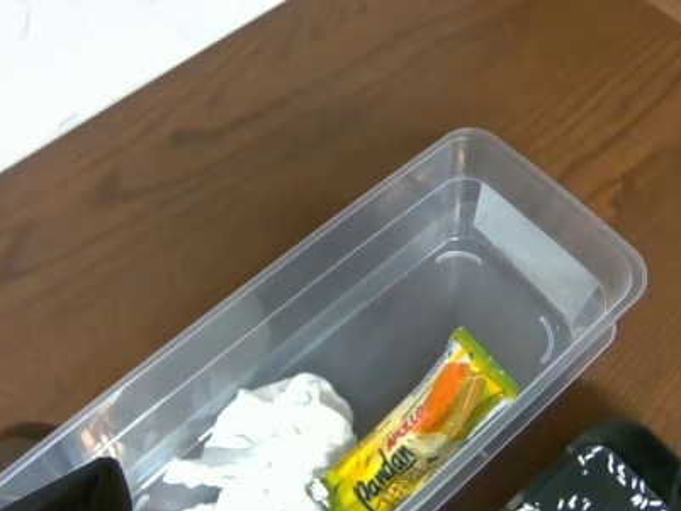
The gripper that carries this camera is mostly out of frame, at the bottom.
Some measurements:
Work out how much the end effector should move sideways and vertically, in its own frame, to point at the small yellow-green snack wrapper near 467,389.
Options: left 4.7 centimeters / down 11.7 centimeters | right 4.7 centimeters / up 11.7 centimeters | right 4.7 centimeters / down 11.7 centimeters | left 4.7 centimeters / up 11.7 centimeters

right 4.7 centimeters / down 11.7 centimeters

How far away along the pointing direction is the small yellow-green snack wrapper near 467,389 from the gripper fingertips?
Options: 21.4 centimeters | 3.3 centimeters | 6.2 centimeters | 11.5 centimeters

21.4 centimeters

